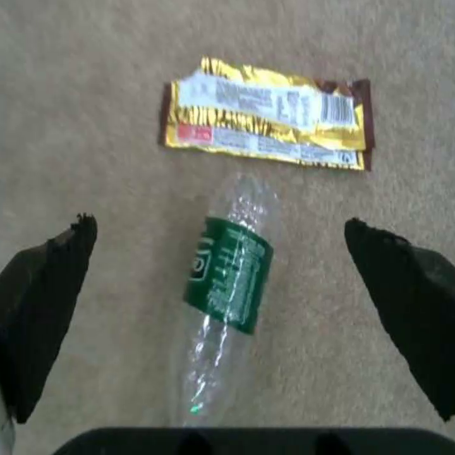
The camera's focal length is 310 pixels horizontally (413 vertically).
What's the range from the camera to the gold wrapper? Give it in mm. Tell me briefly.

The gold wrapper is at a depth of 321 millimeters.

